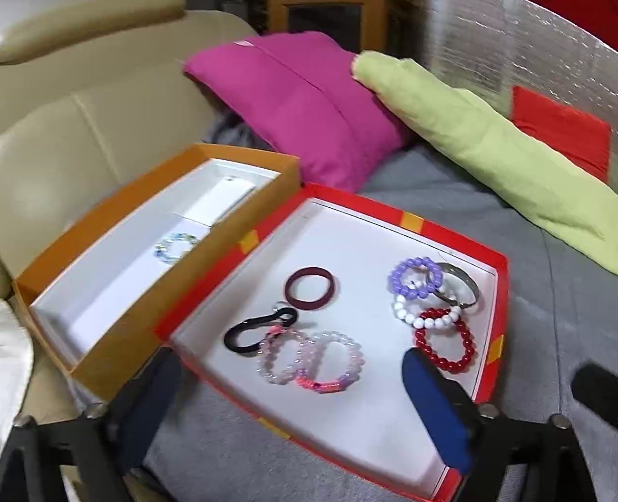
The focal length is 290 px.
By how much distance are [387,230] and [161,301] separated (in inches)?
10.20

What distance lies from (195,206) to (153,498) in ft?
1.151

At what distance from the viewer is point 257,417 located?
0.546ft

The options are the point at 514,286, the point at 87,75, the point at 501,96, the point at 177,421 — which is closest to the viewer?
the point at 177,421

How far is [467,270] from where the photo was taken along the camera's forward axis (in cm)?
29.5

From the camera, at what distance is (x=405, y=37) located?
78.6 centimetres

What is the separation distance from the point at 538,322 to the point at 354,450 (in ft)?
0.823

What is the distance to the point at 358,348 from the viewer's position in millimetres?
230

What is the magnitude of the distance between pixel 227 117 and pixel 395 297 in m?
0.439

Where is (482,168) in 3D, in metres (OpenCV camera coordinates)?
(0.285, -0.138, 0.406)

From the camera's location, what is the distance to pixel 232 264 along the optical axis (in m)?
0.288

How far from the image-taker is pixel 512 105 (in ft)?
2.376

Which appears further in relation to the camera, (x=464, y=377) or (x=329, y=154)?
(x=329, y=154)

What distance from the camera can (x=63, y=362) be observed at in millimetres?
155

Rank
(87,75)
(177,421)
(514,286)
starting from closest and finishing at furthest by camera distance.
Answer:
(177,421)
(514,286)
(87,75)

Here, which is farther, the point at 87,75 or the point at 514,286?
the point at 87,75

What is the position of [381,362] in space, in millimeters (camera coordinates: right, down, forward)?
(60, 89, 220)

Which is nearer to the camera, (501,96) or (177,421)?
(177,421)

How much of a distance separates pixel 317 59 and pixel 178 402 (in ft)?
1.817

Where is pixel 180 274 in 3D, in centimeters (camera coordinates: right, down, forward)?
(-11.2, 2.0, 23.7)

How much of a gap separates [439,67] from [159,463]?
1.200m

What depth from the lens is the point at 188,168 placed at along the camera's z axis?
425mm

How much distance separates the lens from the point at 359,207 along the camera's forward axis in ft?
1.158
